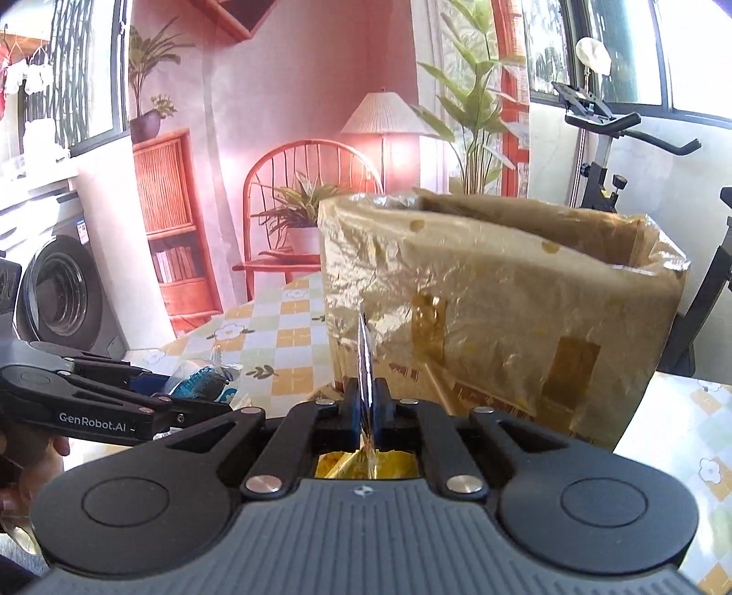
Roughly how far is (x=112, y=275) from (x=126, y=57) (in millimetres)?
1027

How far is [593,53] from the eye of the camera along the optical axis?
0.957 metres

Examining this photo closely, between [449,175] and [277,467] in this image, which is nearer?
[277,467]

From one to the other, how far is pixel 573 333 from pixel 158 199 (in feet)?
3.397

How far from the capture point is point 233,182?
34.04 inches

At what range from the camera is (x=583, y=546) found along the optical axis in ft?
0.112

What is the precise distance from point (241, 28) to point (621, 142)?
1.423 meters

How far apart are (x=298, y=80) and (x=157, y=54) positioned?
0.449 m

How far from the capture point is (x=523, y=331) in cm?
20.3

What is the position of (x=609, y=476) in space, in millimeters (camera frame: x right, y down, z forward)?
(49, 35, 48)

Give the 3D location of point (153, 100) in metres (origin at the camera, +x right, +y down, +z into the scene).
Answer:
(-0.602, -0.576, 0.710)

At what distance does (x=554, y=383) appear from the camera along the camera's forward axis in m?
0.198

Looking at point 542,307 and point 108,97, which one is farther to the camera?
point 108,97

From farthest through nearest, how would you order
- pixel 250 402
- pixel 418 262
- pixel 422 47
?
pixel 422 47 → pixel 250 402 → pixel 418 262

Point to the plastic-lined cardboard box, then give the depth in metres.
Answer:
(503, 302), 0.206 metres

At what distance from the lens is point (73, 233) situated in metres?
1.028

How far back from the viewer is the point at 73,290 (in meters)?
1.035

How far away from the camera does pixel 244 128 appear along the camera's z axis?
0.803 meters
